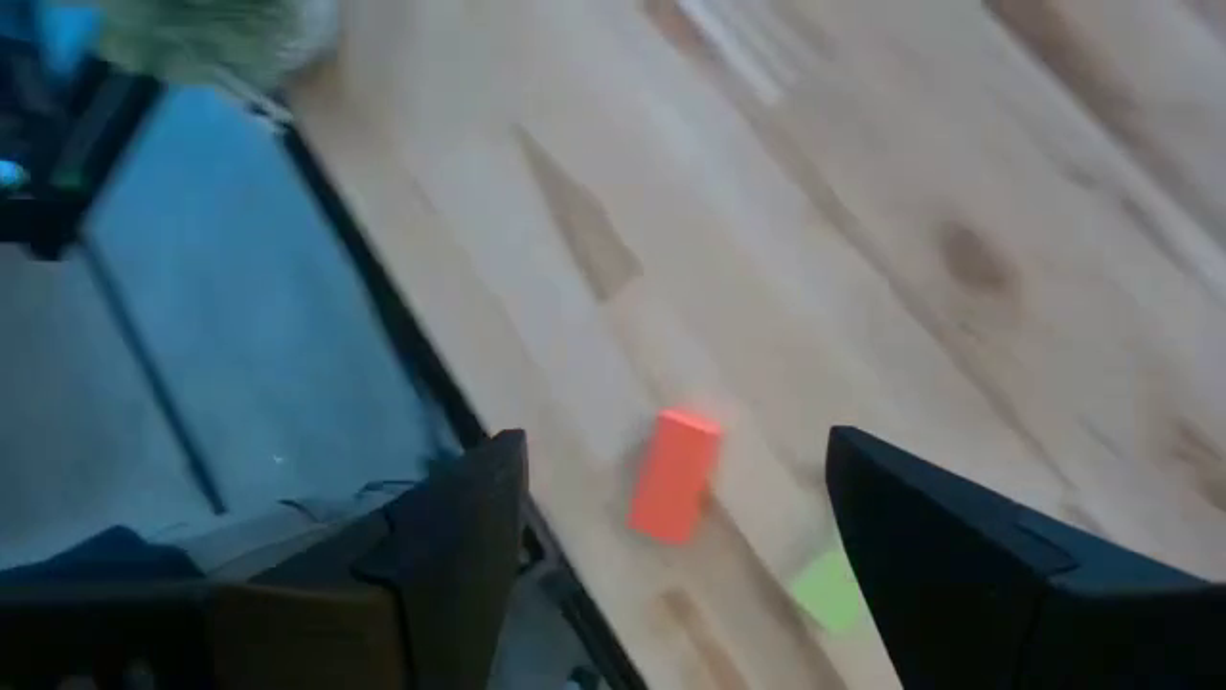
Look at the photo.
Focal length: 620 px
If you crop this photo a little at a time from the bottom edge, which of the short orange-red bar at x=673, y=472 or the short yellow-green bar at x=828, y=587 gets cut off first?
the short yellow-green bar
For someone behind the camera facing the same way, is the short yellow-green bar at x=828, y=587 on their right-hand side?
yes
